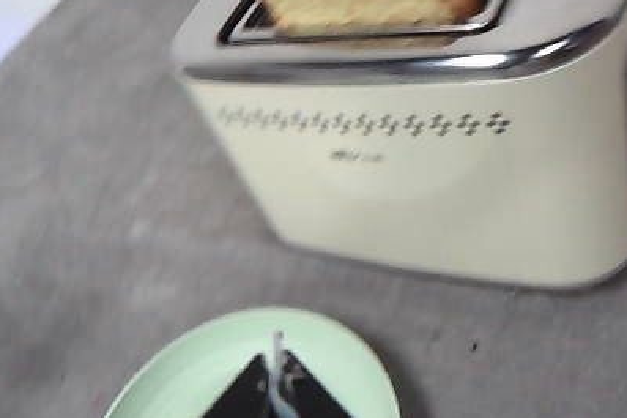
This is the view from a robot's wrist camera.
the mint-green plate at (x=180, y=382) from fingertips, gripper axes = left by 6.1 cm, down by 18.5 cm, forward by 28.1 cm
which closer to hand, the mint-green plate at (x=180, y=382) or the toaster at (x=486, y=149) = toaster
